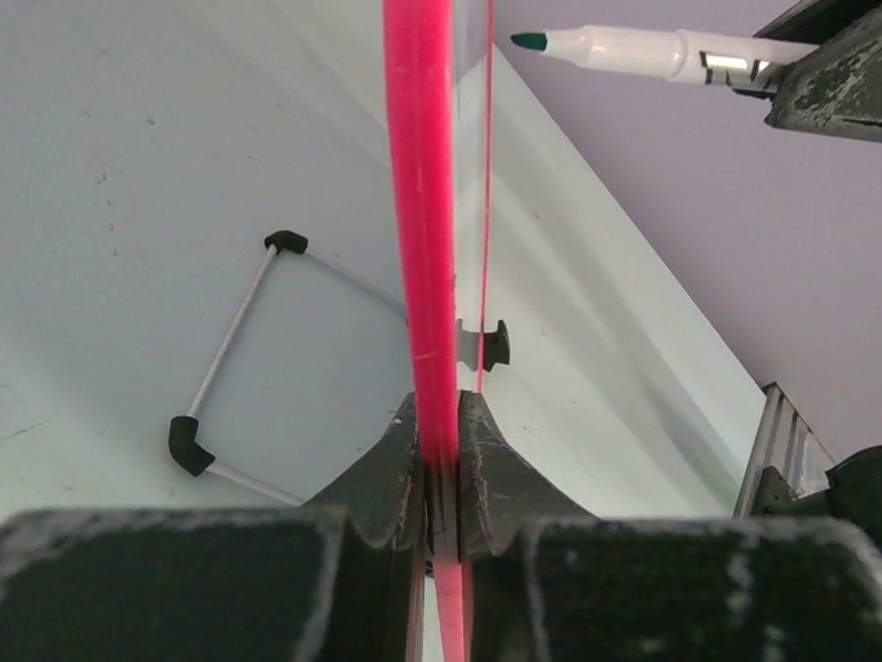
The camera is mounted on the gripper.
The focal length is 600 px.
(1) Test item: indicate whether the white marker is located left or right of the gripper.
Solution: Right.
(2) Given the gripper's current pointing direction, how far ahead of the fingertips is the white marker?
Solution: ~1.6 inches.
